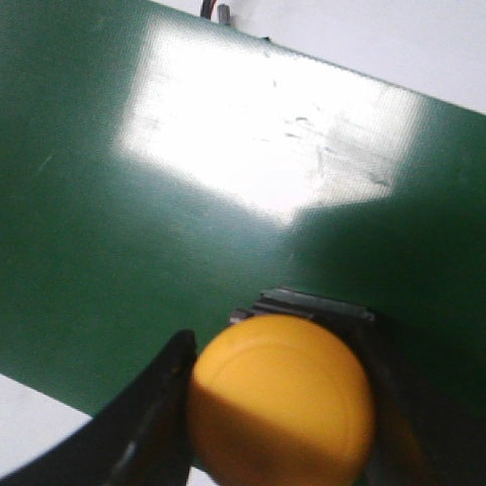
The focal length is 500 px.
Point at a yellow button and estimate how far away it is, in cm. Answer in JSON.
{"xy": [279, 407], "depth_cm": 8.9}
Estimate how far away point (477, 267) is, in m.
0.162
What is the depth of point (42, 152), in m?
0.186
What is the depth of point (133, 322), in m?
0.181
